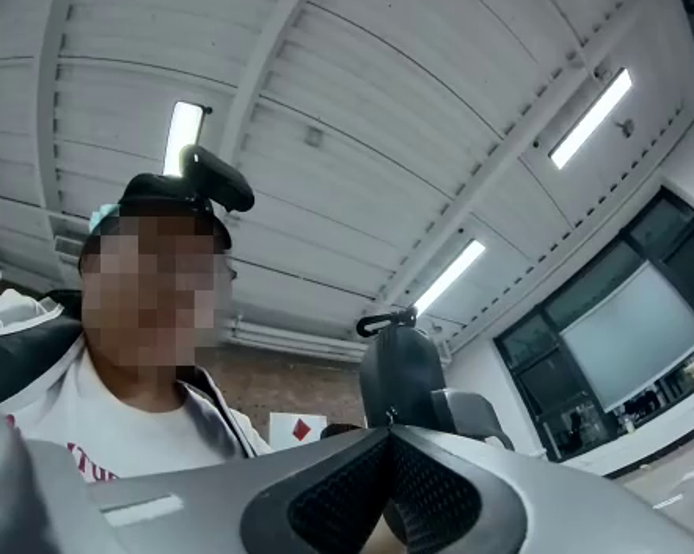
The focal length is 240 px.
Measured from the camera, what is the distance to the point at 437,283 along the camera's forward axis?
238.4 centimetres

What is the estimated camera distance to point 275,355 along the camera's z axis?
298.3 centimetres

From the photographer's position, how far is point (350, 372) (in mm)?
3264

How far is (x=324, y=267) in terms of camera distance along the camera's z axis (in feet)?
8.50

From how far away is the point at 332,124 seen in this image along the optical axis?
1.70 metres

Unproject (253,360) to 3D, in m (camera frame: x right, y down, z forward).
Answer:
(-1.178, 0.993, 2.803)

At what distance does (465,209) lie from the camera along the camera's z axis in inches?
79.28

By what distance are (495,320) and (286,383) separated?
3.19 meters

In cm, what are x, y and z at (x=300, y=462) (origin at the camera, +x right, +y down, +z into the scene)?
(-1.8, 6.2, 6.8)

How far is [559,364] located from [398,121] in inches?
142.37

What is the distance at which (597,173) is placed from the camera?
1.76 meters

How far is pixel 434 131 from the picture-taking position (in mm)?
1722

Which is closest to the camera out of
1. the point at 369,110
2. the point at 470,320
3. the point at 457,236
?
the point at 369,110

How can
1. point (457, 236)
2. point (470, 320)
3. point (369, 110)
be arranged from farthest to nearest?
1. point (470, 320)
2. point (457, 236)
3. point (369, 110)

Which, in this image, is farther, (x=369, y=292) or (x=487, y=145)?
(x=369, y=292)

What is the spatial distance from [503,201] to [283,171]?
2.12 meters

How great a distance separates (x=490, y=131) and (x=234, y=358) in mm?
3554

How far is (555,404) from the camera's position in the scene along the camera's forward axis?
2.25m

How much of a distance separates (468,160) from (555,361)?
2.99m

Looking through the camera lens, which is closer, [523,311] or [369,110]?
[369,110]

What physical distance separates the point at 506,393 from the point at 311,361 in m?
2.96

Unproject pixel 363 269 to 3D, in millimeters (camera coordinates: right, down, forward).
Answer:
(179, -88, 2641)
